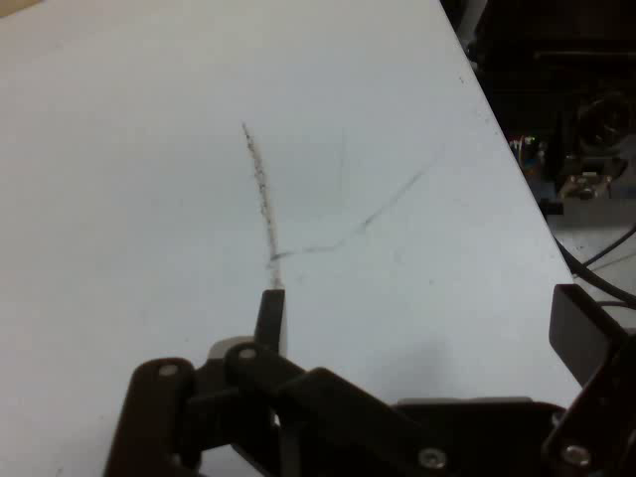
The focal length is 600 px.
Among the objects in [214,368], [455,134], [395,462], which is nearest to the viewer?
[395,462]

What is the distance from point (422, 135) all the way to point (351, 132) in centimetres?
3.5

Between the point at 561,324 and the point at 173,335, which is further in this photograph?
the point at 173,335

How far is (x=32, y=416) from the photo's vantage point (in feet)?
0.86

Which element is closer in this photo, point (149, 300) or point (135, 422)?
point (135, 422)

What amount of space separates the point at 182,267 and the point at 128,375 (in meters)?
0.05

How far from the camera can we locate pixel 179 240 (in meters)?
0.28

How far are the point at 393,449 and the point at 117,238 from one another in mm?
218

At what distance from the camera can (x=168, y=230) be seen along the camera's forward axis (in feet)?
0.93

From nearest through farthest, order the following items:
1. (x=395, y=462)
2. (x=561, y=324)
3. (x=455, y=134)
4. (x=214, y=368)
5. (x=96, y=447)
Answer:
(x=395, y=462) → (x=214, y=368) → (x=561, y=324) → (x=96, y=447) → (x=455, y=134)

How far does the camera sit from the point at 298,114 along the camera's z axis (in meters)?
0.30

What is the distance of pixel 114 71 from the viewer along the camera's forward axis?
308 mm

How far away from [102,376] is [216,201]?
3.68 inches

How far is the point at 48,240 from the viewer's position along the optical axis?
0.28m

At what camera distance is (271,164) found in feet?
0.96

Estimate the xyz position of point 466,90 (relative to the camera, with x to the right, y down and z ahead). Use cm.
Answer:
(7.4, -7.4, 30.3)

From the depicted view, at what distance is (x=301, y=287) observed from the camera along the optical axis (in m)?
0.28

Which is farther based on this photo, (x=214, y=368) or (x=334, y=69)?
(x=334, y=69)

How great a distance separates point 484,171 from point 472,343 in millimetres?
83

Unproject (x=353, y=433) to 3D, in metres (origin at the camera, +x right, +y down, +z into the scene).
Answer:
(0.006, 0.033, 0.101)

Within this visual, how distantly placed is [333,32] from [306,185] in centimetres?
8.5

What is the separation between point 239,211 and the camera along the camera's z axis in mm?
287

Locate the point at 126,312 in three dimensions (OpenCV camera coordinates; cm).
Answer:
(-8.7, 3.4, 27.4)
